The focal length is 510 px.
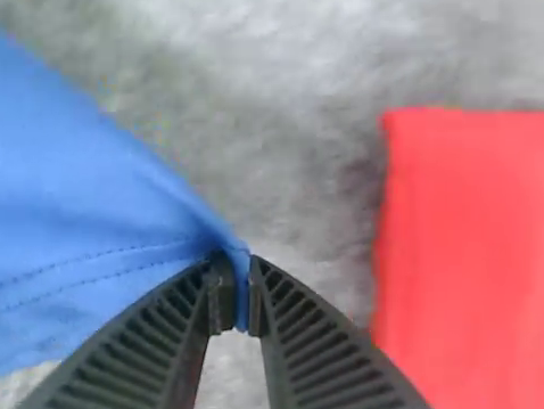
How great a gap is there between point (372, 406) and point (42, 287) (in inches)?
4.21

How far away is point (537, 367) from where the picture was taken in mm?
166

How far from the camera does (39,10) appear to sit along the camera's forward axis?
15.3 cm

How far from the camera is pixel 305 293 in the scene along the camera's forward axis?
115 millimetres

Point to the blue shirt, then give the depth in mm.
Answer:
(24, 242), 147 mm

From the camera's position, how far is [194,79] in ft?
0.530

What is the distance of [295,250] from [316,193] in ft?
0.067

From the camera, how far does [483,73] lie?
17.3 cm

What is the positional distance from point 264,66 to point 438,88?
5.9 centimetres

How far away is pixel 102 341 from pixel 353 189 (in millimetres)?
102

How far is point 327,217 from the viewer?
0.567ft

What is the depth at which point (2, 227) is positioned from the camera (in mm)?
144

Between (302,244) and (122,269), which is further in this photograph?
(302,244)

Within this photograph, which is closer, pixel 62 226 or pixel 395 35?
pixel 62 226

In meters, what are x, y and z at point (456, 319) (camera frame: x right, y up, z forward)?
(0.057, -0.035, 0.159)

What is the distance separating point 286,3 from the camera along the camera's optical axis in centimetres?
16.1

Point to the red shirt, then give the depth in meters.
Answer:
[512,266], 0.160 meters

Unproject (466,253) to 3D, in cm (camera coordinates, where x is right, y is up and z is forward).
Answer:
(5.9, -1.5, 15.7)

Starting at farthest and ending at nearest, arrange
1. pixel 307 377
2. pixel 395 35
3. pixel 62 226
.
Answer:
pixel 395 35 > pixel 62 226 > pixel 307 377
